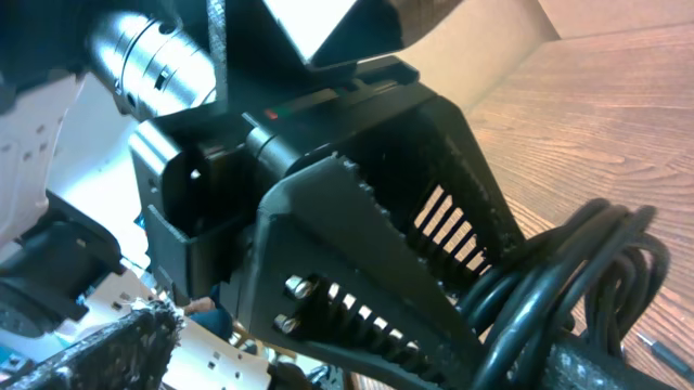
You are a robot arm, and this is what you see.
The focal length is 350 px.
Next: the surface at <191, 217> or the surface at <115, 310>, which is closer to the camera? the surface at <191, 217>
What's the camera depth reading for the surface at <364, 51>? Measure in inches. around 3.1 in
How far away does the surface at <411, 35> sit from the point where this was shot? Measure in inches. around 3.5 in
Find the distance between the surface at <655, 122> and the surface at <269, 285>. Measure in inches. around 22.7 in
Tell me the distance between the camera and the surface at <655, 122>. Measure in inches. around 18.0 in
